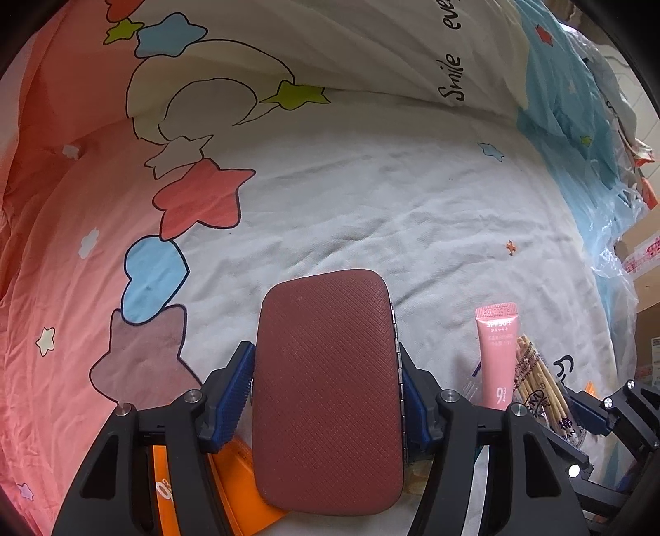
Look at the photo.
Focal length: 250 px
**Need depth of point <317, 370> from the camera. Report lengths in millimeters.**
96 mm

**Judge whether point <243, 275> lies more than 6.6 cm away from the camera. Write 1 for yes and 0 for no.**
1

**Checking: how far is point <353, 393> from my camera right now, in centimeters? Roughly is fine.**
9 cm

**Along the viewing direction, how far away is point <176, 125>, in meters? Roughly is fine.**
0.20 m

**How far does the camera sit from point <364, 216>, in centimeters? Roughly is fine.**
16 cm

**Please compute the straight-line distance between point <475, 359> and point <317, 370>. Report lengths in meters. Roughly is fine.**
0.10 m

